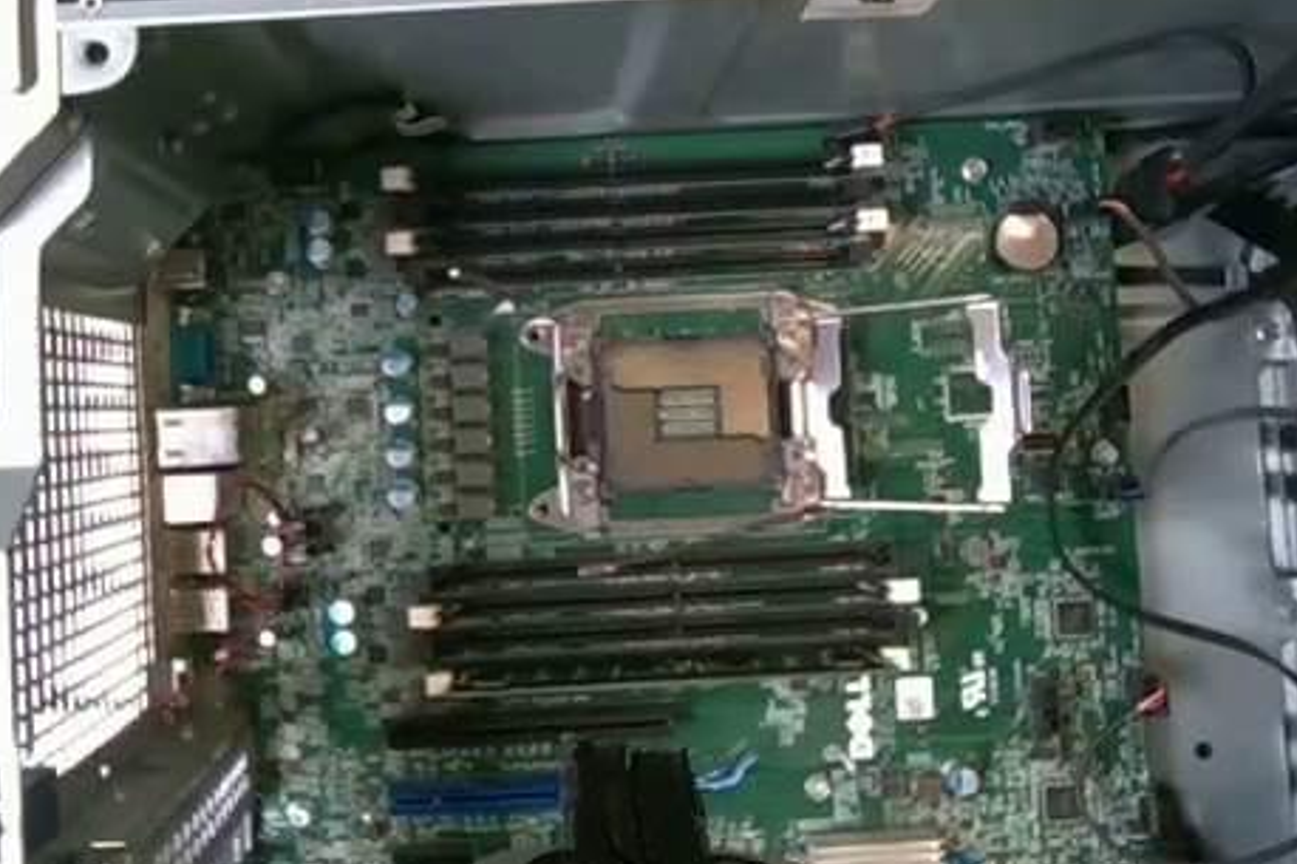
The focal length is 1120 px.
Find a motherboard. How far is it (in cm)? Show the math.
Position in the image: (641, 440)
Opposite edges: (165, 561), (1048, 535)
Apparent span = sqrt((1048 - 165)**2 + (561 - 535)**2) = 883 px
Real span ~ 27.7 cm
Distance from the camera = focal length * real span / apparent span = 1120 * 27.7 / 883 = 35.1 cm
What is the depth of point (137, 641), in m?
0.313
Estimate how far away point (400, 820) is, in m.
0.352
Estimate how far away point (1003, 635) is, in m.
0.352
